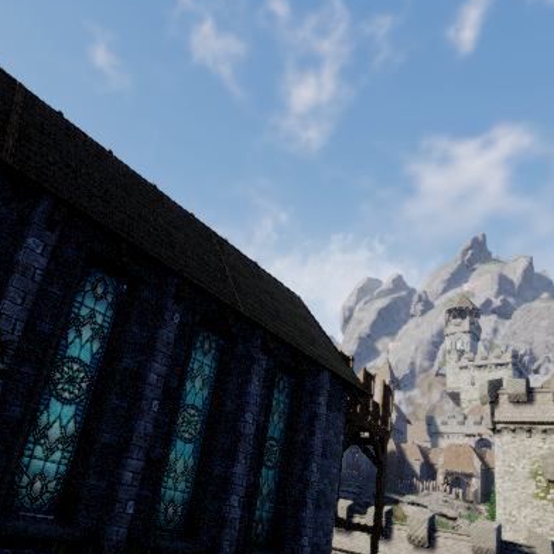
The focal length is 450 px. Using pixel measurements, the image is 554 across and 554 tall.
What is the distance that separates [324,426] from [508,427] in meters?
31.0

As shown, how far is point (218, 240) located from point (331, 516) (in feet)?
29.6

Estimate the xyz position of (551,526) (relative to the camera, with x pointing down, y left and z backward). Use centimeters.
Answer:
(1801, -1943, -3282)

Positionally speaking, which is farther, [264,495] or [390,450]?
[390,450]

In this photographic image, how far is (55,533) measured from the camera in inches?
255

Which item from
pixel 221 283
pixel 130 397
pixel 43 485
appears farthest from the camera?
pixel 221 283

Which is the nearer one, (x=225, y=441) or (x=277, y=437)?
(x=225, y=441)

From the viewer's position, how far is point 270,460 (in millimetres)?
11565

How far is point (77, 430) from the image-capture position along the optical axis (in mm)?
7563

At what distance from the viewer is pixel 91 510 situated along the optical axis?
23.5 feet

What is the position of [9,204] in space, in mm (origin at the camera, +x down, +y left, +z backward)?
(-1249, 4682, -7596)

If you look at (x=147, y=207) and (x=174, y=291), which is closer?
(x=174, y=291)

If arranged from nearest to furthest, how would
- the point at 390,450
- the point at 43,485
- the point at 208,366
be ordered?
1. the point at 43,485
2. the point at 208,366
3. the point at 390,450

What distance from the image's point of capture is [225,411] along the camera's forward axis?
10.2m

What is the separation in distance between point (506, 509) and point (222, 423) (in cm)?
3425

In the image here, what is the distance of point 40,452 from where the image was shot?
273 inches

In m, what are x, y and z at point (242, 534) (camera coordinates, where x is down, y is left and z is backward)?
(6.10, 0.81, -9.87)

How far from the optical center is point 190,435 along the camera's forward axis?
9.60 meters

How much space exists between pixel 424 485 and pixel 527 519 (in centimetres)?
3949

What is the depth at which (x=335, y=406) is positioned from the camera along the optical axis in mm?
14526

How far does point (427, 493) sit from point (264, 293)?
66.2 metres

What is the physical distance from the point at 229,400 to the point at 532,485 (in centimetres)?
3407

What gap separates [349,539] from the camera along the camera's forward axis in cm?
3229
